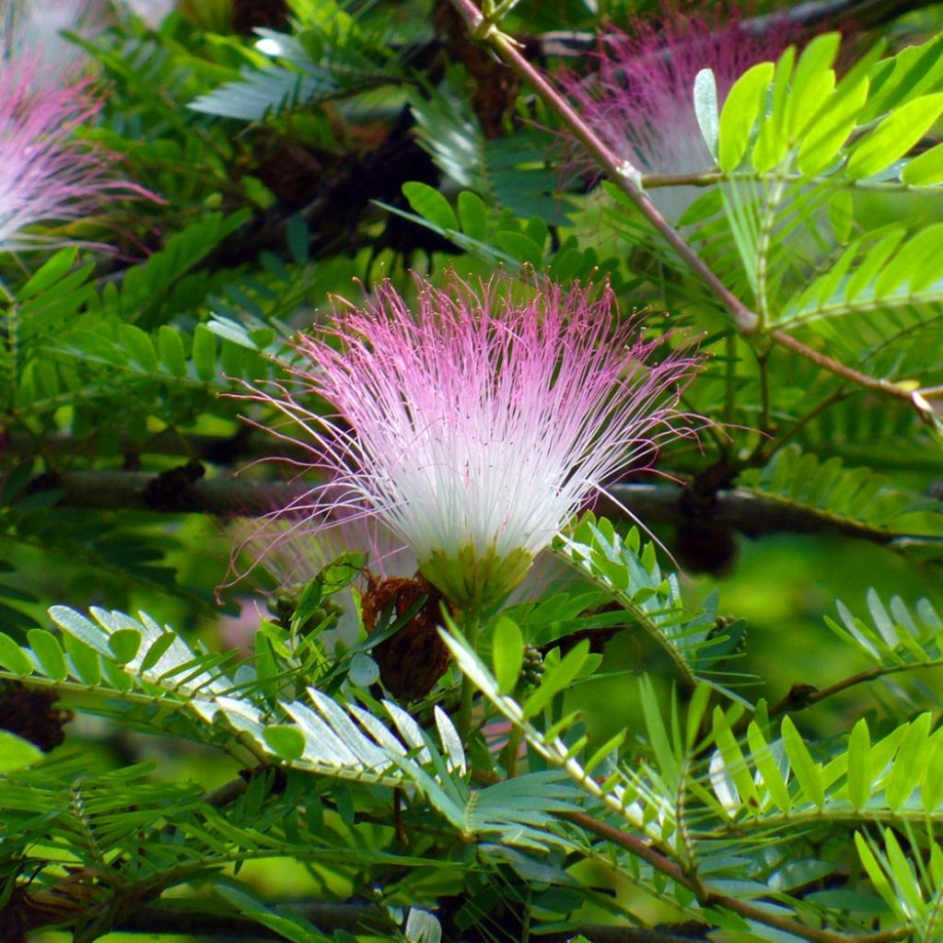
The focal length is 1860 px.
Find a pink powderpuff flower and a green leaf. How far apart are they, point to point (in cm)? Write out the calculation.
Pink powderpuff flower: pixel (479, 418), depth ≈ 24.4 cm
Green leaf: pixel (775, 118), depth ≈ 22.9 cm
Difference across the image ≈ 5.1 cm
Depth difference = 24.4 − 22.9 = 1.5 cm
Straight-line distance = √(difference across the image² + depth difference²) = √(5.1² + 1.5²) = 5.3 cm
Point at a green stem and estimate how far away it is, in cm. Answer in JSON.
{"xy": [466, 681], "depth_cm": 22.7}
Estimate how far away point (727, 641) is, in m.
0.265
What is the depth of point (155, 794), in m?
0.229
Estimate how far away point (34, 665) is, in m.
0.223
